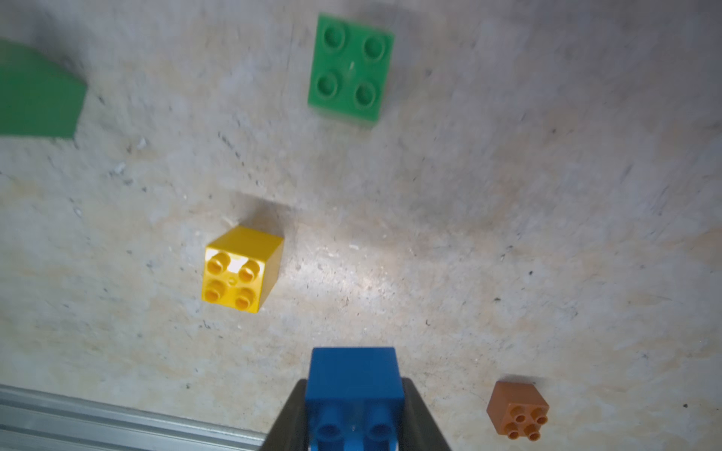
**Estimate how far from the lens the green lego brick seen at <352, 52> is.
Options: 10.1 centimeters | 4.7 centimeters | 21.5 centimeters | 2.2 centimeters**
10.1 centimeters

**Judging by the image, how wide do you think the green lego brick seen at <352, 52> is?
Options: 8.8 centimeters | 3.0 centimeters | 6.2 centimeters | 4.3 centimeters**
3.0 centimeters

